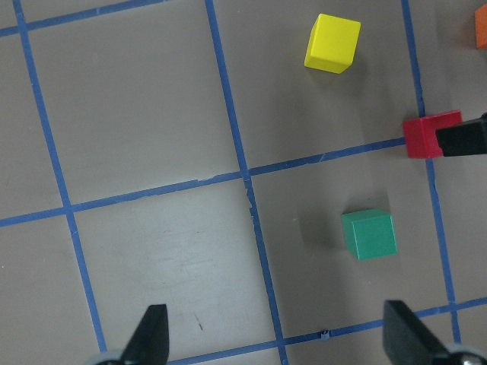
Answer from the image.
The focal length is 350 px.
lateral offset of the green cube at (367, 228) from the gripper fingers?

right: 0.132 metres

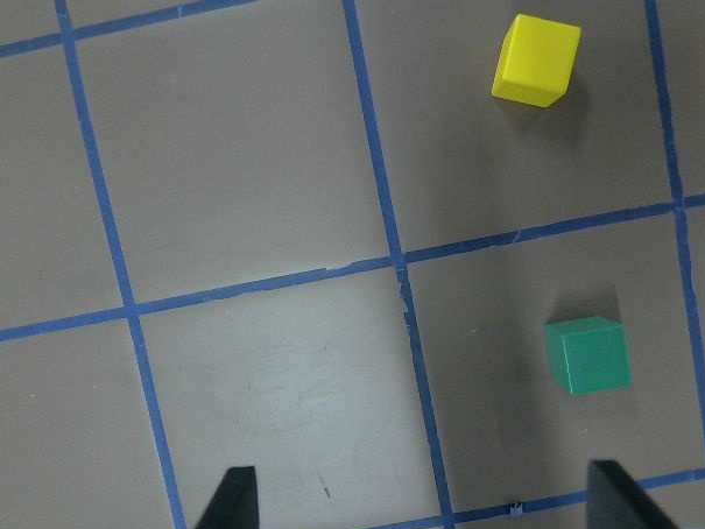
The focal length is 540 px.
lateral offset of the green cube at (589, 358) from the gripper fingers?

right: 0.152 metres

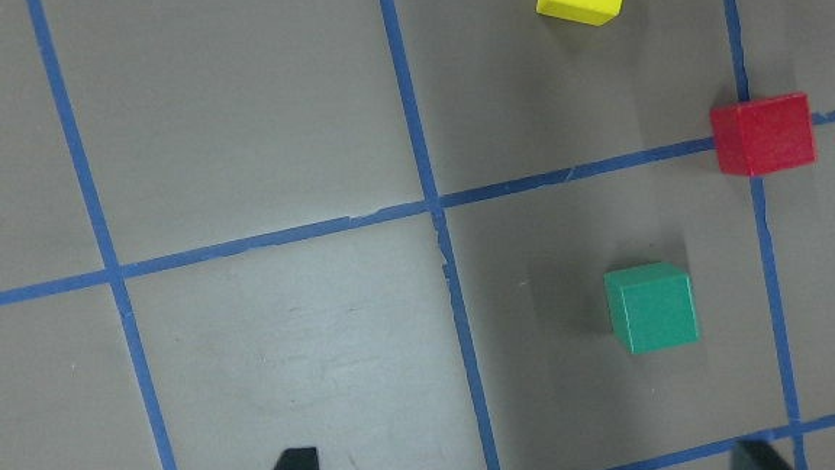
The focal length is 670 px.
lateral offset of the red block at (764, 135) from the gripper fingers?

right: 0.186 metres

